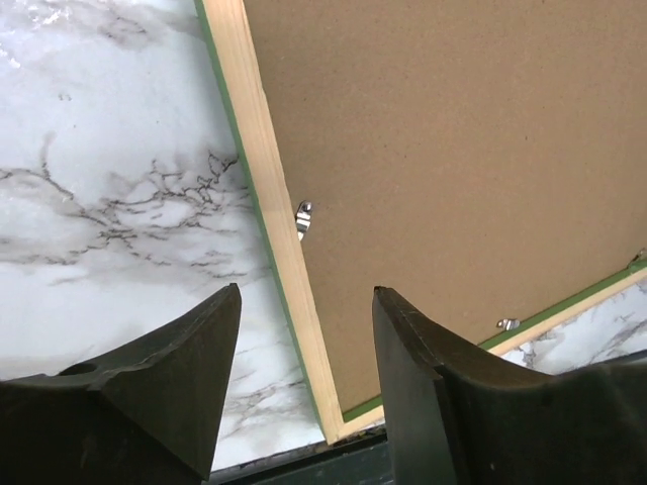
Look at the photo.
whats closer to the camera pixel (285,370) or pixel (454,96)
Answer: pixel (454,96)
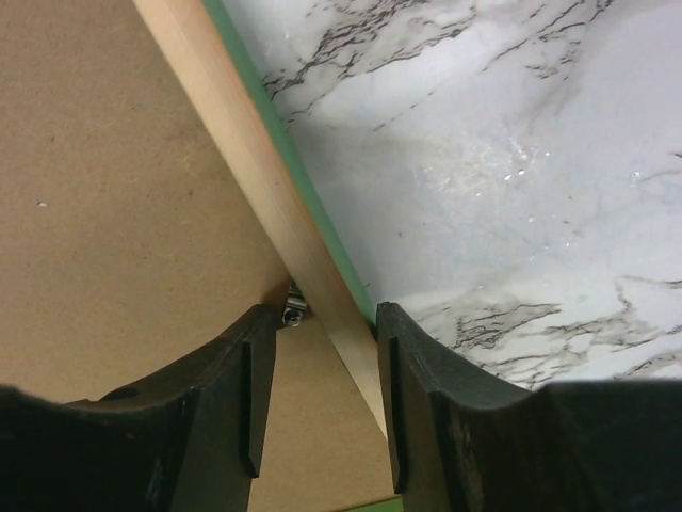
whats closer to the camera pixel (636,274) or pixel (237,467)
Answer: pixel (237,467)
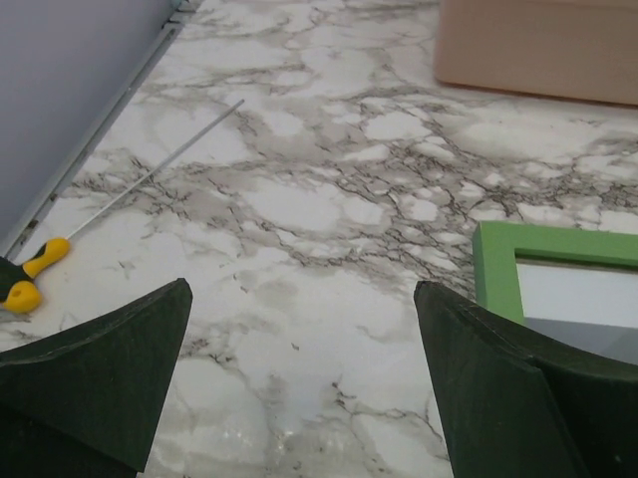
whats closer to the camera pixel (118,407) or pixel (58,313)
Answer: pixel (118,407)
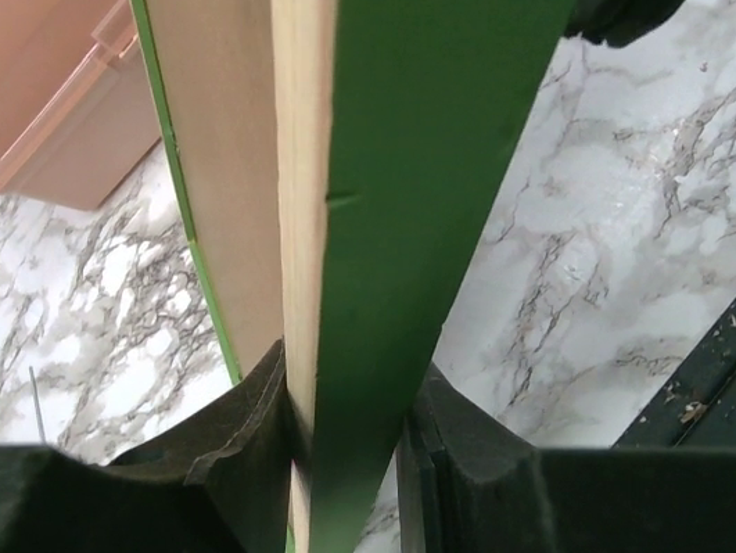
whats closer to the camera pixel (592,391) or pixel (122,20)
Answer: pixel (592,391)
